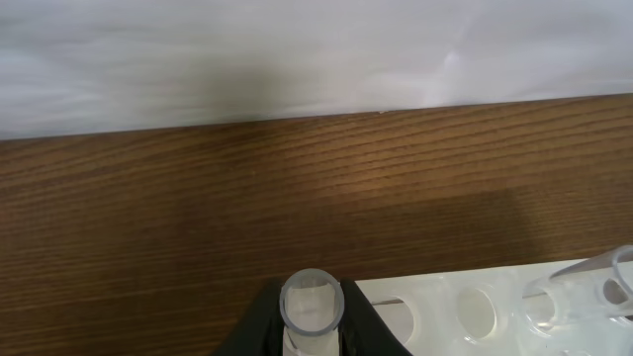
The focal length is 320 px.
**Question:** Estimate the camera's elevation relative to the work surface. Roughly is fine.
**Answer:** approx. 22 cm

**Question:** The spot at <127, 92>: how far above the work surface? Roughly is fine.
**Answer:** approx. 4 cm

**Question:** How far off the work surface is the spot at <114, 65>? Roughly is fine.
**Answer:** approx. 7 cm

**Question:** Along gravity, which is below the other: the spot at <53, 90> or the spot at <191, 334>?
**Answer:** the spot at <191, 334>

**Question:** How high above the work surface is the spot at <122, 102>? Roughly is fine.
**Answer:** approx. 3 cm

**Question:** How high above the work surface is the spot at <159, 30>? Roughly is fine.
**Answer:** approx. 9 cm

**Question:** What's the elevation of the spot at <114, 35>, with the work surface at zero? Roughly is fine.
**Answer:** approx. 9 cm

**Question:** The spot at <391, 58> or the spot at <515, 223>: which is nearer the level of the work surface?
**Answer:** the spot at <515, 223>

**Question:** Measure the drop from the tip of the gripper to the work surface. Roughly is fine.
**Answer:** approx. 11 cm

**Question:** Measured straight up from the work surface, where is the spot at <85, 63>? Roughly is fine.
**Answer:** approx. 7 cm

